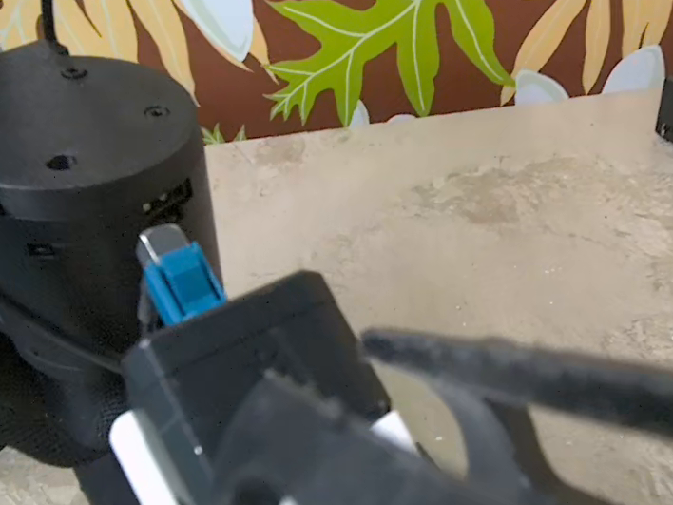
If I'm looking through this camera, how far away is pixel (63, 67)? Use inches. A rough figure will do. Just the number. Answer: 8
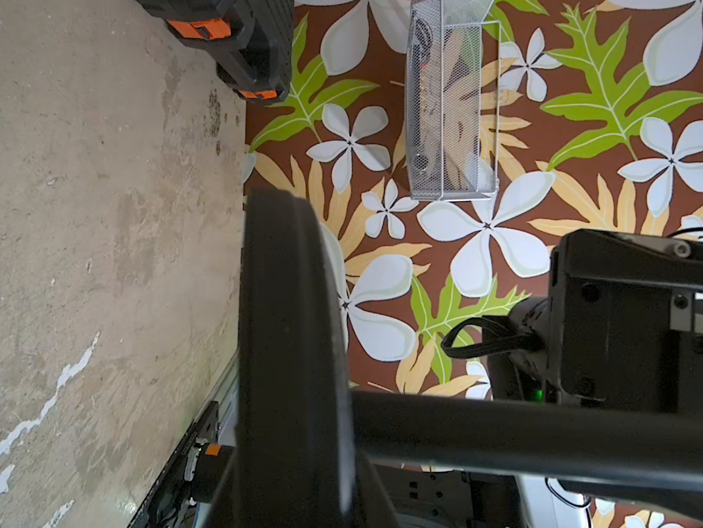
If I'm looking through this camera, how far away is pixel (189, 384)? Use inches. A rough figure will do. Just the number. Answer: 22
